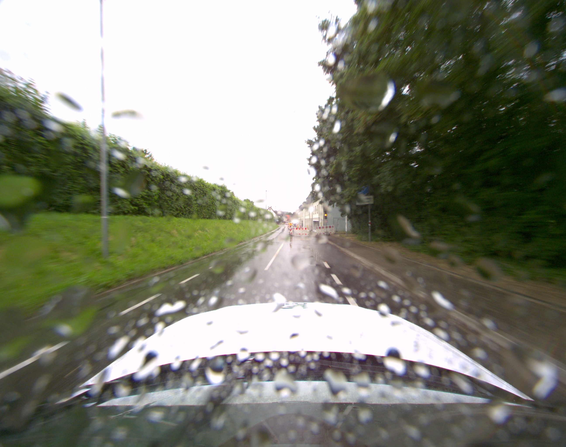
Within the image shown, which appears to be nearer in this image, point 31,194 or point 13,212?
point 13,212

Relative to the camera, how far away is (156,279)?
22.7 feet

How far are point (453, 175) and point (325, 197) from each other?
16909 millimetres

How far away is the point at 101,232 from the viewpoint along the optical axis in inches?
273

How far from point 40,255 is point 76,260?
664 mm

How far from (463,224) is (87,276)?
34.2 ft

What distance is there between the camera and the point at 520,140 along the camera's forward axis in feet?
14.4

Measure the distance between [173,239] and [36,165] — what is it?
5.00 m

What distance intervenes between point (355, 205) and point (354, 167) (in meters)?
7.97

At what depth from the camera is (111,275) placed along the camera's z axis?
560 cm

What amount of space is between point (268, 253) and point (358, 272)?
548 cm

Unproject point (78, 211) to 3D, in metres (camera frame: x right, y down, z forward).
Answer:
(-8.43, -0.43, 8.56)

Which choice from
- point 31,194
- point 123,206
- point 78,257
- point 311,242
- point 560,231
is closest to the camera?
point 560,231

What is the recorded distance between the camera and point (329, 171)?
9.01m

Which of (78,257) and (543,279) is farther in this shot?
(78,257)

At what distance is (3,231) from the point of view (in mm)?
4822

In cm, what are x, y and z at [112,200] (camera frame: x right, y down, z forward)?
(-825, -100, 1004)

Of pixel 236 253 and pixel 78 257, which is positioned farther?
pixel 236 253

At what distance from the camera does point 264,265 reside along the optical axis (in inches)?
308

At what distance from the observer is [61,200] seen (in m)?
7.75

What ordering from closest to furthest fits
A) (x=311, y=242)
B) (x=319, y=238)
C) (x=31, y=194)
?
(x=31, y=194), (x=319, y=238), (x=311, y=242)

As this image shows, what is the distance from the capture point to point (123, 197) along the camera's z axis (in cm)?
1070

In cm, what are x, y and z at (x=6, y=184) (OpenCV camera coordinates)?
(-855, -113, 645)
